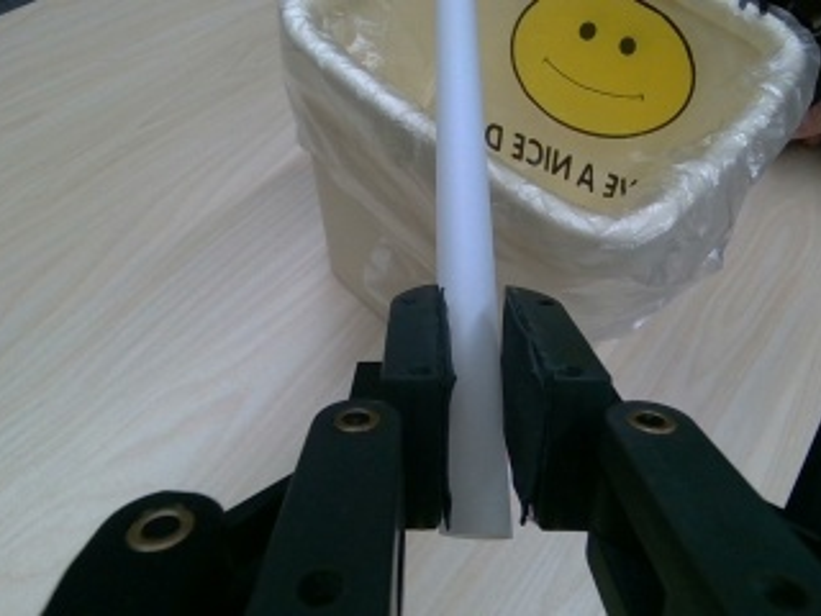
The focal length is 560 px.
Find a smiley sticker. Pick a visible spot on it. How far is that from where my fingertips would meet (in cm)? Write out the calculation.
Where the fingertips would meet: at (473, 345), depth ≈ 11.4 cm
Smiley sticker: at (601, 50), depth ≈ 26.7 cm
Ahead = object depth - fingertip depth = 26.7 - 11.4 = 15.3 cm
Right of the fingertips ≈ 7.5 cm
Down from the fingertips ≈ -13.2 cm
Straight-line distance = √(ahead² + right² + down²) = √(15.3² + 7.5² + (-13.2)²) = 21.6 cm
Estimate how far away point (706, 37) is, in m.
0.24
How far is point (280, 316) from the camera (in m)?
0.30
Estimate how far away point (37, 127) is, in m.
0.35
